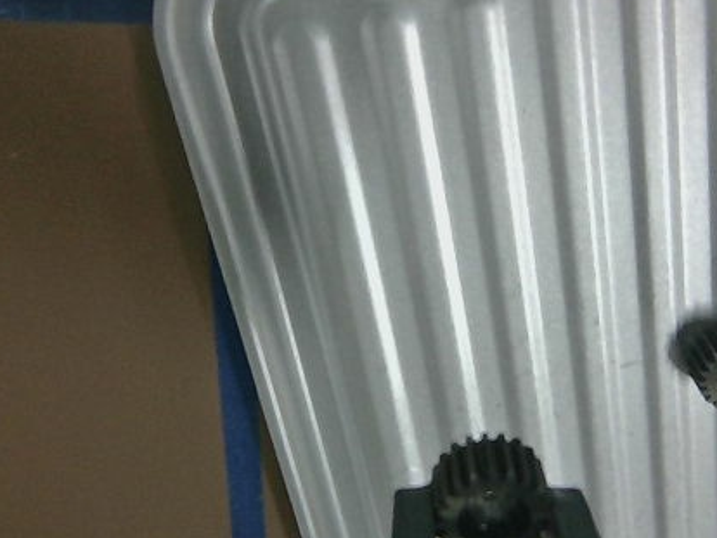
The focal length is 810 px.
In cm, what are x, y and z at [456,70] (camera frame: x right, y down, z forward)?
(2.3, -4.7, 18.6)

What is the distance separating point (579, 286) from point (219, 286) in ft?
0.31

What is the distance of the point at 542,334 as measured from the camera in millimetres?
215

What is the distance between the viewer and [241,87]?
0.19 m

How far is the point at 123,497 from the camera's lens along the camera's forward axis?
0.24m

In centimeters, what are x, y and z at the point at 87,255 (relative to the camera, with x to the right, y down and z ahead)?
(-6.7, -0.4, 20.8)

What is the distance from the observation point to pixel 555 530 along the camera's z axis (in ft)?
0.43

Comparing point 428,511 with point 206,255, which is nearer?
point 428,511

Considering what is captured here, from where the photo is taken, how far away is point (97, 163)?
0.649 ft

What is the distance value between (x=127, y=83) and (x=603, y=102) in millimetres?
112

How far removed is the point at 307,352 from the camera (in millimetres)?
216

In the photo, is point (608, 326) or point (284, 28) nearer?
point (284, 28)

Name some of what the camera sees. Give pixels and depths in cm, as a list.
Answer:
- ridged silver tray (394, 180): 19.7 cm
- black toothed bearing gear (487, 488): 14.4 cm

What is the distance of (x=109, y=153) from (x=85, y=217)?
0.059 ft

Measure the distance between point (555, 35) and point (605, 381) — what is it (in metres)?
0.10

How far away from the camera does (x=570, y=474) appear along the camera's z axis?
233 millimetres

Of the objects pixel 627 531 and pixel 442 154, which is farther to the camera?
pixel 627 531

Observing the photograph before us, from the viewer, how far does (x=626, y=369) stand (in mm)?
219
